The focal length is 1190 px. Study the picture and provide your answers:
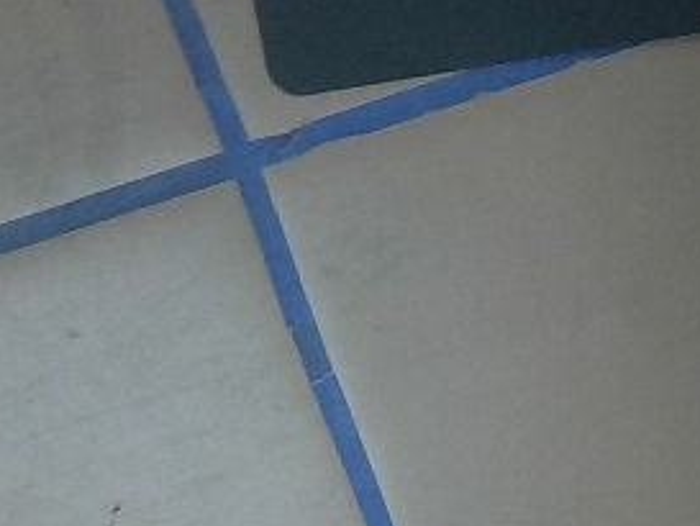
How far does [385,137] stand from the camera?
42.4cm

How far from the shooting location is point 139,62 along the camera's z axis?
430 millimetres

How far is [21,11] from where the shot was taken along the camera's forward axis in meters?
0.431

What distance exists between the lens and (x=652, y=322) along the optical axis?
426 millimetres

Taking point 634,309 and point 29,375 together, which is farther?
point 29,375

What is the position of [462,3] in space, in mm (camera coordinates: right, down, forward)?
(38, -88, 407)

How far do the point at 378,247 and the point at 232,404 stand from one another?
83 mm

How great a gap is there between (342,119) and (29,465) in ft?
0.592

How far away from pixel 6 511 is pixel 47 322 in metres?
0.080

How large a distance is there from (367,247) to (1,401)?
151 mm

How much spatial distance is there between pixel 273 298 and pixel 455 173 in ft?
0.267

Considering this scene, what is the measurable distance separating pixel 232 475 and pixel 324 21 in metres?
0.174

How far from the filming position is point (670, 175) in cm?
41.2

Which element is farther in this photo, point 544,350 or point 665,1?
point 544,350

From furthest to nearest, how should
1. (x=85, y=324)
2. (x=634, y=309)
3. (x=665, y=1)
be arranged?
(x=85, y=324) → (x=634, y=309) → (x=665, y=1)

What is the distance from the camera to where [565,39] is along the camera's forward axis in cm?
40.5

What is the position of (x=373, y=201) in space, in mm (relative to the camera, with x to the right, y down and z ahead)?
(8, -22, 430)

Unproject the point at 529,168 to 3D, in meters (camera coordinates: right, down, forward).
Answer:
(0.063, -0.034, 0.419)

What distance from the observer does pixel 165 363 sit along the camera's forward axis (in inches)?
17.95

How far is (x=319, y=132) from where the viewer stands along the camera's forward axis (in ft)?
1.400

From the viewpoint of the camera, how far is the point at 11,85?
43.8 cm

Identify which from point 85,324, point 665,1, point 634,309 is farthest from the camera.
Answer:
point 85,324

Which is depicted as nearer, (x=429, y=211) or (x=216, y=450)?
(x=429, y=211)
